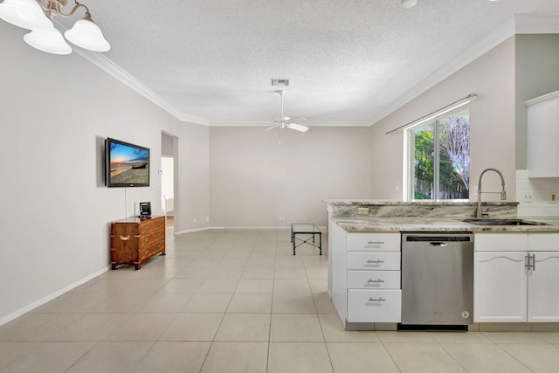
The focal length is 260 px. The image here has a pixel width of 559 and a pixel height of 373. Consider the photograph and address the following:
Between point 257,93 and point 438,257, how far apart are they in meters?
4.05

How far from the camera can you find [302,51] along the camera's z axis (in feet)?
11.2

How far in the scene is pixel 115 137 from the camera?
13.0 ft

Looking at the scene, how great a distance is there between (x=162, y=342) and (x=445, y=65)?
15.3 feet

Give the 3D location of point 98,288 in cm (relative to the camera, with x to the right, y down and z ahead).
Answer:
(-214, 121, 311)

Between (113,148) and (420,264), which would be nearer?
(420,264)

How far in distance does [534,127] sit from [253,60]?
330cm

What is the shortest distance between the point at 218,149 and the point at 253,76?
11.3 ft

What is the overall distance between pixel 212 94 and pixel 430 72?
12.2 feet

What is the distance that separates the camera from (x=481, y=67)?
317cm

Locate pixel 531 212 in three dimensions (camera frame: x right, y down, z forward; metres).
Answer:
(2.59, 0.27, 2.71)

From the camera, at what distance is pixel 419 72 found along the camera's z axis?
4.01 m

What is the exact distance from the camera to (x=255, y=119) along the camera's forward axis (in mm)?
6953

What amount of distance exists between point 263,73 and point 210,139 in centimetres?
366

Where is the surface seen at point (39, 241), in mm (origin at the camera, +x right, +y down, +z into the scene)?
(-2432, 558, 2668)

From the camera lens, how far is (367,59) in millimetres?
3611

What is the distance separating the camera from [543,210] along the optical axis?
271 cm

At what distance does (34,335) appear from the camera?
6.99 ft

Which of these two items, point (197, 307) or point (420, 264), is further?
point (197, 307)

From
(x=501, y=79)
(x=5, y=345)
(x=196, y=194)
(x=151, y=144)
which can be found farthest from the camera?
(x=196, y=194)

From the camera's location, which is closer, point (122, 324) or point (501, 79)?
point (122, 324)

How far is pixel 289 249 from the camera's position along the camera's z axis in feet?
16.4

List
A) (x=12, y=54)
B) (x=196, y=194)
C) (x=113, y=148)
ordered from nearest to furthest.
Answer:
1. (x=12, y=54)
2. (x=113, y=148)
3. (x=196, y=194)
